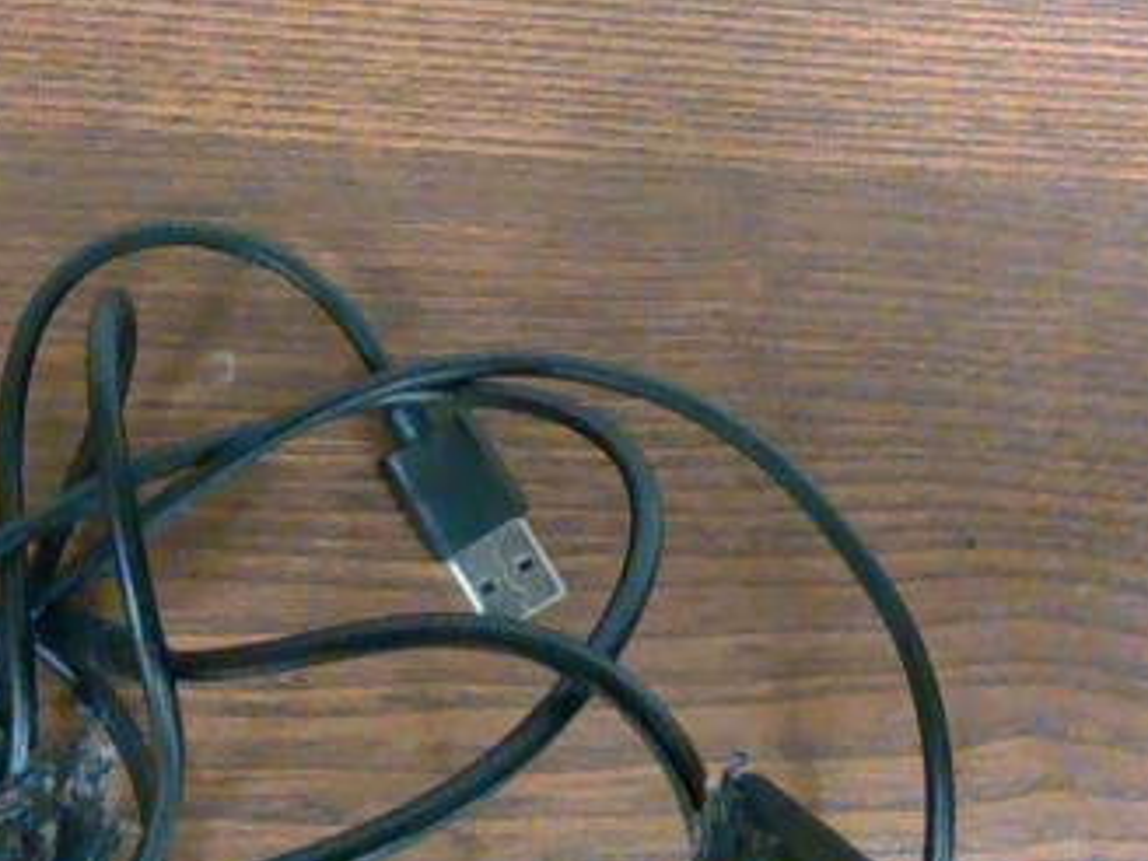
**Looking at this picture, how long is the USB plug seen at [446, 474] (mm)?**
31 millimetres

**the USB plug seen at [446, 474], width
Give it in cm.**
1.6 centimetres

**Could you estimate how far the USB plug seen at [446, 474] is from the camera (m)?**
0.163 metres

